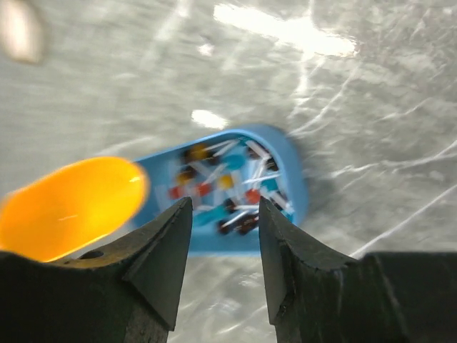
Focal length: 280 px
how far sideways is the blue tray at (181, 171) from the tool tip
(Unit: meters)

0.048 meters left, more or less.

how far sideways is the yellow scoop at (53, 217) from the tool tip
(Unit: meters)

0.125 meters left, more or less.

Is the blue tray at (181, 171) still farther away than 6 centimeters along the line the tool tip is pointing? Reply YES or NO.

YES

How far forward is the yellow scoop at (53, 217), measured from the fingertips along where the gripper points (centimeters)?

Close to 2.0 centimeters.

